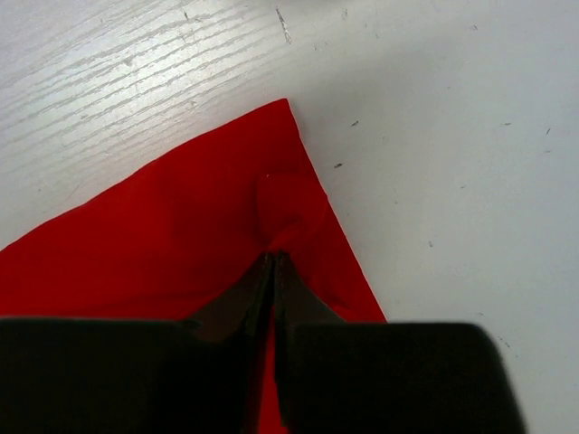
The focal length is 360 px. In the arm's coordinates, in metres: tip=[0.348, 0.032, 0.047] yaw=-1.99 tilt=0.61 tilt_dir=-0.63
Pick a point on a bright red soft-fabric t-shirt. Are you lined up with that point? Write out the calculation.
Bright red soft-fabric t-shirt: pixel (151, 249)
Where the gripper would land if it went straight down: (268, 238)
Gap right in the picture ~ -0.056 m
Gap up in the picture ~ -0.004 m
Picture right, in the arm's axes = (cos(yaw), sin(yaw)) = (cos(-1.99), sin(-1.99)) = (-0.407, -0.913)
Picture up, in the arm's axes = (-sin(yaw), cos(yaw)) = (0.913, -0.407)
Move = gap right * picture right + gap up * picture up = -0.056 * (-0.407, -0.913) + (-0.004) * (0.913, -0.407) = (0.019, 0.053) m
Goal = tip + move = (0.348, 0.032) + (0.019, 0.053) = (0.367, 0.085) m
Length of the move = sqrt(0.019**2 + 0.053**2) = 0.056 m
Lined up (within 0.02 m)? 0.056 >= 0.02, so no
